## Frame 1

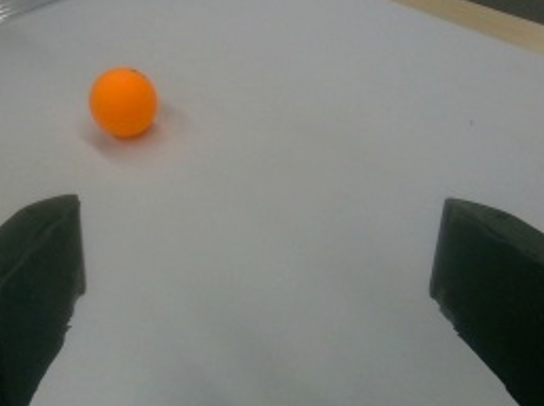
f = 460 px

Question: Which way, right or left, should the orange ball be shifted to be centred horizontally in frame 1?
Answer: right

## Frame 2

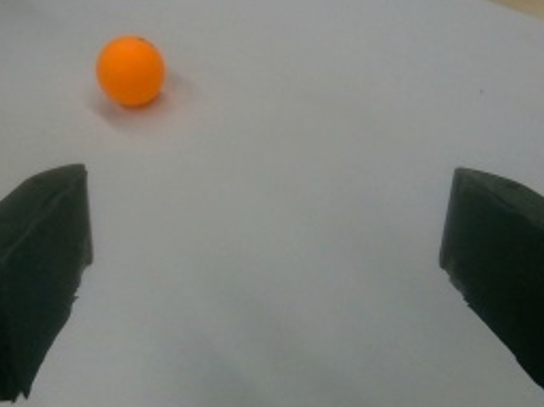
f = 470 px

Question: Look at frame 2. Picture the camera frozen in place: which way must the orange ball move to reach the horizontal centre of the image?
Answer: right

